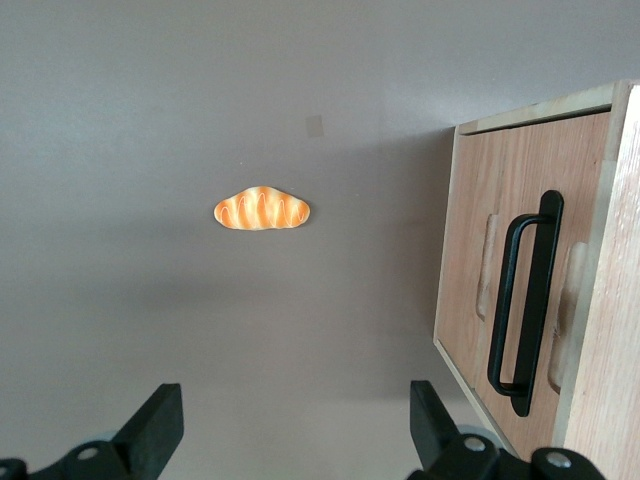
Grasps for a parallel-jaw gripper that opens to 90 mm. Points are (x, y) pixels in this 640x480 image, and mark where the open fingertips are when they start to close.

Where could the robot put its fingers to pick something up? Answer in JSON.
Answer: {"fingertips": [[262, 179], [264, 233]]}

